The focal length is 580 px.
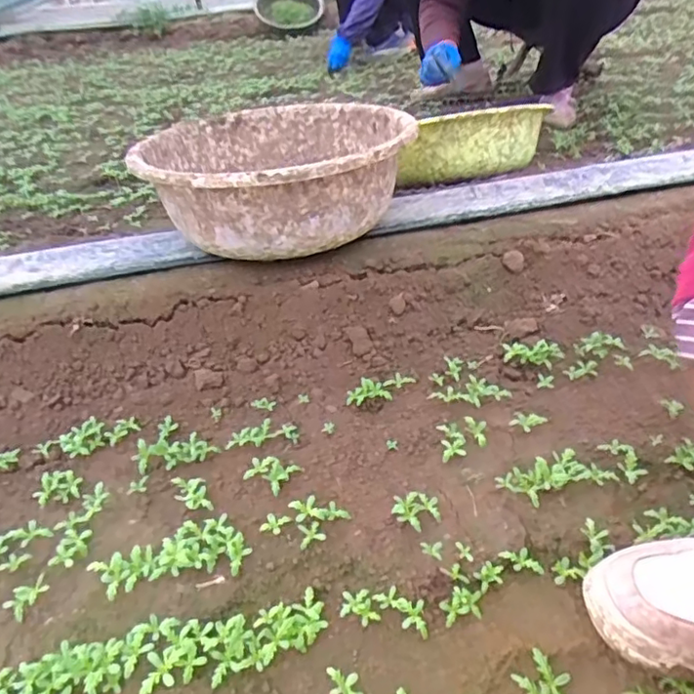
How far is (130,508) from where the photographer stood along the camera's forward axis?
560 millimetres

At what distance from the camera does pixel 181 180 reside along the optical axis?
0.66 metres

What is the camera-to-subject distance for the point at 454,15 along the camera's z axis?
1.47 metres

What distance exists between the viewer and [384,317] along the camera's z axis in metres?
0.73

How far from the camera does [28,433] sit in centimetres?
65.0

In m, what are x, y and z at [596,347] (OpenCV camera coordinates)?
(0.298, 0.001, 0.689)

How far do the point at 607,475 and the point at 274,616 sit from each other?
1.066 ft

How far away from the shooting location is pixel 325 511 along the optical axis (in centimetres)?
52.4

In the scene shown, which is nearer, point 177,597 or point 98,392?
point 177,597

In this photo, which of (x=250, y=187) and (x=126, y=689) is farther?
(x=250, y=187)

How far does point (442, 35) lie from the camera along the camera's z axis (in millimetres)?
1461

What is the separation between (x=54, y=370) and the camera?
0.69 metres

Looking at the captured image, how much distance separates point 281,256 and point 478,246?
0.28 meters

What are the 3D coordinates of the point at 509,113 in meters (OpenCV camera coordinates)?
(0.269, -0.388, 0.958)

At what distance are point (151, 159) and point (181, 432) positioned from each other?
16.45 inches

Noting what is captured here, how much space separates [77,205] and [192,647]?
1.12 metres

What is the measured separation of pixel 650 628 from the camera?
1.299 feet

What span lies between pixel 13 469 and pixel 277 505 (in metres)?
0.30

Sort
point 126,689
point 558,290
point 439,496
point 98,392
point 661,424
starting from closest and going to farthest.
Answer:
point 126,689 < point 439,496 < point 661,424 < point 98,392 < point 558,290

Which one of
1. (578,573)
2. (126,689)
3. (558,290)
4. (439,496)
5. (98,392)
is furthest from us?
(558,290)

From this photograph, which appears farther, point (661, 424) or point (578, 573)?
point (661, 424)

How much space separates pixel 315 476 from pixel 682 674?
0.33 meters

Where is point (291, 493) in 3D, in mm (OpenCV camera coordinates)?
(-54, 142, 562)
